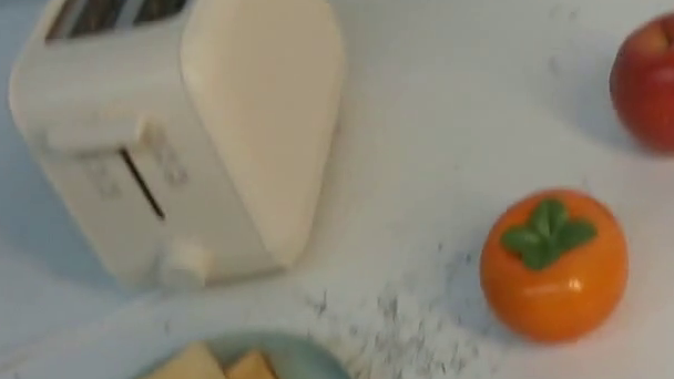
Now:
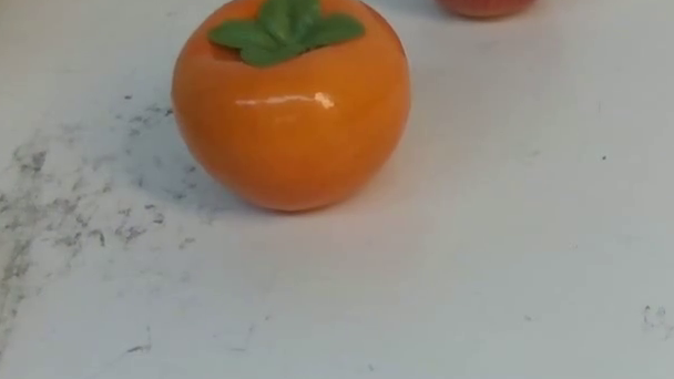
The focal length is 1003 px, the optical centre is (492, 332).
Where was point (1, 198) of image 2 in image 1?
[377, 338]
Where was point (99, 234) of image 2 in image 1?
[441, 365]
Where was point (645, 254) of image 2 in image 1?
out of view
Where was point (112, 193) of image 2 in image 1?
[443, 331]
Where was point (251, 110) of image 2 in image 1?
[532, 298]
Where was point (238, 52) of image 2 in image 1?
[520, 256]
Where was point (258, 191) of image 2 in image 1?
[538, 339]
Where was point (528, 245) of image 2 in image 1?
out of view
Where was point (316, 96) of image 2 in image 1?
[571, 283]
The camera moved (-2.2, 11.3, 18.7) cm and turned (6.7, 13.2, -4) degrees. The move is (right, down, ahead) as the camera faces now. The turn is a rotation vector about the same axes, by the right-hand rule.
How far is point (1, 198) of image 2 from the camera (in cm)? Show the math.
Match in image 1: (377, 338)
Lens distortion: small
Without the rotation = (377, 338) rotated by (-6.7, -13.2, 4) degrees = (126, 443)
Parallax in y = 443 - 198 = 245 px
Pixels from centre = 443 - 332 = 111 px
Depth = (focal length * move down - pixels from centre * move ahead) / parallax = (1003 * 11.3 - 111 * 18.7) / 245 = (11333.9 - 2075.7) / 245 = 9258.2 / 245 = 37.8 cm
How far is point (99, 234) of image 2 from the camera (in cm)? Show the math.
Match in image 1: (441, 365)
Lens distortion: small
Without the rotation = (441, 365) rotated by (-6.7, -13.2, 4) degrees = (194, 475)
Parallax in y = 475 - 234 = 241 px
Pixels from centre = 475 - 332 = 143 px
Depth = (focal length * move down - pixels from centre * move ahead) / parallax = (1003 * 11.3 - 143 * 18.7) / 241 = (11333.9 - 2674.1) / 241 = 8659.8 / 241 = 35.9 cm
